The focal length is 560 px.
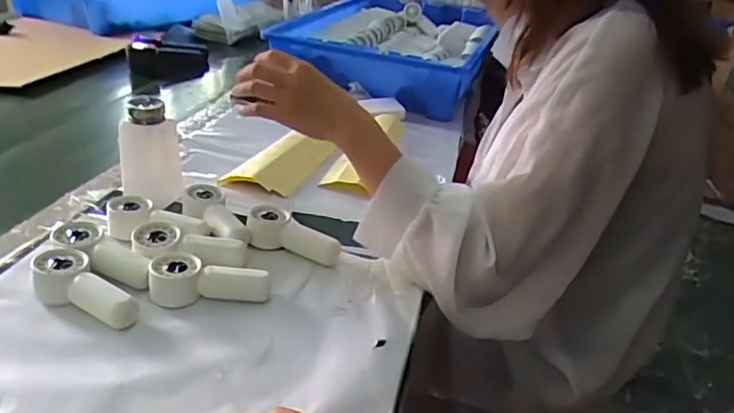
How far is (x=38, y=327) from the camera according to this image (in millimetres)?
482

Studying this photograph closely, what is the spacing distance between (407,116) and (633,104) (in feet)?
1.76

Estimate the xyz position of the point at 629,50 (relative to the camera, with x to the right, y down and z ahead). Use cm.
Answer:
(23.8, -14.2, 50.8)

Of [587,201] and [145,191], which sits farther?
[145,191]

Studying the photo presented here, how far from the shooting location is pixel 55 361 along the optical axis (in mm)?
449

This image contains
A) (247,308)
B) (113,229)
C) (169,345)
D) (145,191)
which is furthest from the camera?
(145,191)

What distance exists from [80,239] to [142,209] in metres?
0.08

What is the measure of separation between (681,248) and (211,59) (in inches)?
45.45

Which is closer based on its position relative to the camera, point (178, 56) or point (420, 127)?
point (420, 127)

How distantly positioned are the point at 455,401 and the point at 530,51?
20.17 inches

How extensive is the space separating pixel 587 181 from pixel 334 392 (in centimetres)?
30.3

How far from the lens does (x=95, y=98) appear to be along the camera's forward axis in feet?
3.73

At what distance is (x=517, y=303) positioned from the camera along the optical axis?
57.9 centimetres

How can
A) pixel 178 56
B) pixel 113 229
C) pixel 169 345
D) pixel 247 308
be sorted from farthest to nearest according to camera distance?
pixel 178 56 → pixel 113 229 → pixel 247 308 → pixel 169 345

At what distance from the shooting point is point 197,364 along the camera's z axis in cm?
45.8

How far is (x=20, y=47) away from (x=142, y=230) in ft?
3.52

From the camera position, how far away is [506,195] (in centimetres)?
52.3

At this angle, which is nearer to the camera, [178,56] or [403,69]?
[403,69]

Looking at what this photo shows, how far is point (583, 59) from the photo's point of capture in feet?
1.68

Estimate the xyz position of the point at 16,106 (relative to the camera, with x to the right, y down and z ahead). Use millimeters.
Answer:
(-652, -186, 1040)

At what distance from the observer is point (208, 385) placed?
0.44 m

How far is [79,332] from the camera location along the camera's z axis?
48.0 cm

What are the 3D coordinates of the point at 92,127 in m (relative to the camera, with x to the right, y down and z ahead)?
(-0.555, -0.160, 1.130)
